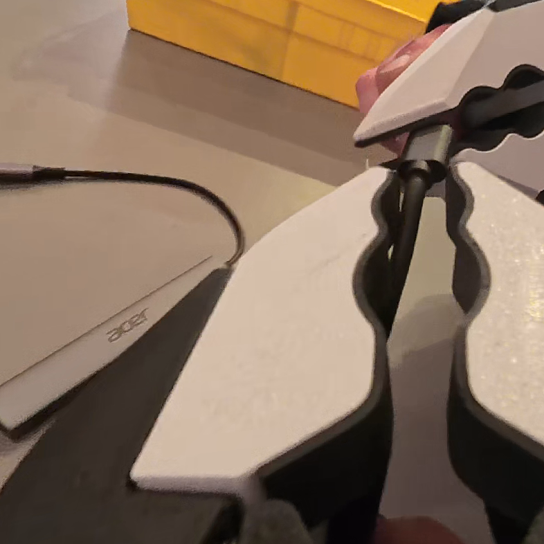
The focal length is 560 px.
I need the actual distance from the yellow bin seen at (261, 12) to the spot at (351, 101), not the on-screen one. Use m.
0.105 m

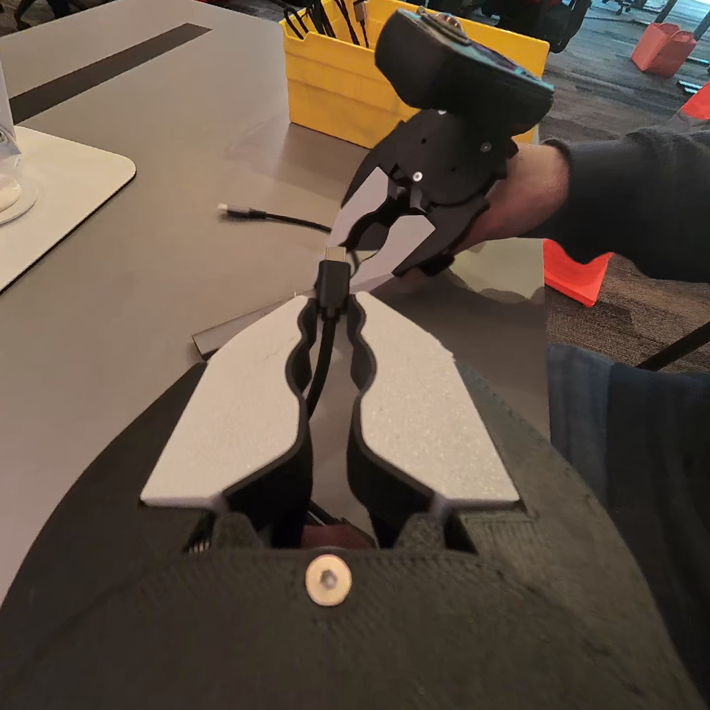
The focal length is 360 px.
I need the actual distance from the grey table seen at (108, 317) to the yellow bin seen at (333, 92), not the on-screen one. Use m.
0.343 m

